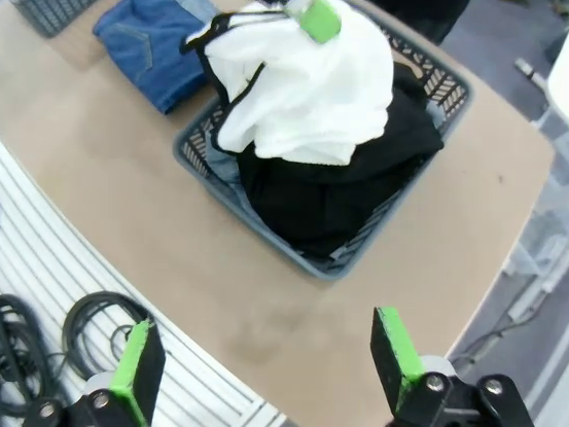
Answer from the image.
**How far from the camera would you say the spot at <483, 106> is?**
54cm

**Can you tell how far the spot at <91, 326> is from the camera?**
58cm

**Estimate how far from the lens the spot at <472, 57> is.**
162cm

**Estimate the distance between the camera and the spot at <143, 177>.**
50cm

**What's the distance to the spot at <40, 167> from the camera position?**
50cm

